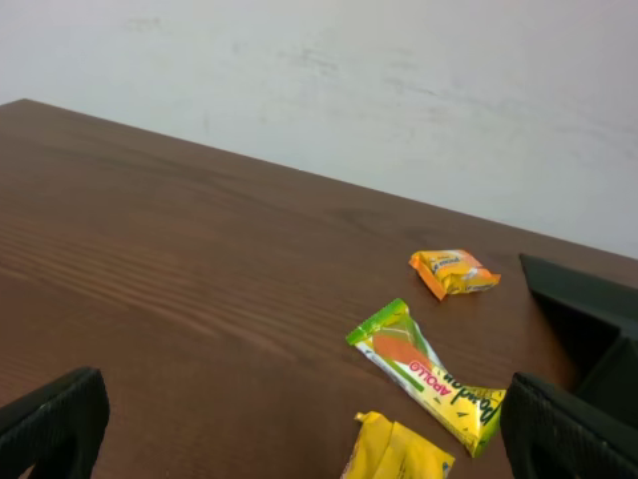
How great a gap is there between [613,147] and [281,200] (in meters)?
0.437

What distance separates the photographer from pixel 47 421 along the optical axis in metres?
0.073

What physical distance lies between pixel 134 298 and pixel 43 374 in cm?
8.8

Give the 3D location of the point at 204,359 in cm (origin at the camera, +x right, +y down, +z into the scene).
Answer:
(-8.2, 8.6, 30.5)

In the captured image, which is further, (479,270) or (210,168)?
(210,168)

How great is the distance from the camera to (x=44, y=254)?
1.180 ft

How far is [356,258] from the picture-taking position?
1.516ft

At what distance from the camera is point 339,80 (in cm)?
59.5

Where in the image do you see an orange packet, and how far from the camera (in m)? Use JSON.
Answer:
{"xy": [451, 272], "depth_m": 0.429}

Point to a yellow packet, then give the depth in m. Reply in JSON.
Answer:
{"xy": [398, 450], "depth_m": 0.247}

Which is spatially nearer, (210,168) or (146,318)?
(146,318)

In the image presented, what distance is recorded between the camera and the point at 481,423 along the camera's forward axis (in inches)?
11.10

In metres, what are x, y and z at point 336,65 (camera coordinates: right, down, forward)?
(0.024, -0.235, 0.586)

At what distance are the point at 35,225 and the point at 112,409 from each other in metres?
0.225

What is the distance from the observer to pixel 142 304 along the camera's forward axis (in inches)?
13.26

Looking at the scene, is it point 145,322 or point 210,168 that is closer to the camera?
point 145,322

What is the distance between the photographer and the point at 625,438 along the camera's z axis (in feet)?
0.218

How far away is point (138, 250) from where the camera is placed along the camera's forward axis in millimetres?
393

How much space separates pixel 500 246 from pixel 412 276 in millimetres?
170

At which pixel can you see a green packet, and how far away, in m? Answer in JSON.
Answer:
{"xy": [424, 369], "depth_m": 0.307}
